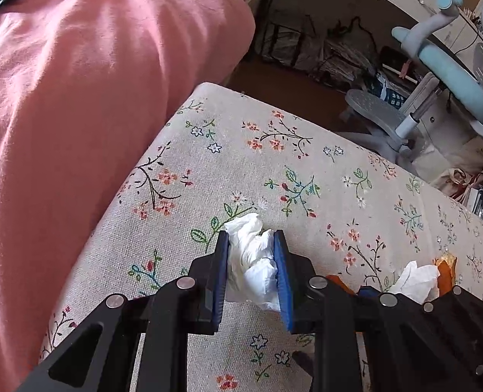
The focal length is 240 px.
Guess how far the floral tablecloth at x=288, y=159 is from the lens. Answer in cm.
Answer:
17.5 cm.
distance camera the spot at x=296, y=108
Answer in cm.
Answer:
95.5 cm.
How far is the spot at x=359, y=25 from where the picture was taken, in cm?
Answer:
95.8 cm.
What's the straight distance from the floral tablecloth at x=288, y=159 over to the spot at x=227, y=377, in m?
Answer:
0.153 m.
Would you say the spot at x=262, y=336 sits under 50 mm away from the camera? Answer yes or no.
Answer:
No.
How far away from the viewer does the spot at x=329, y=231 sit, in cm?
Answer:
15.5 cm.
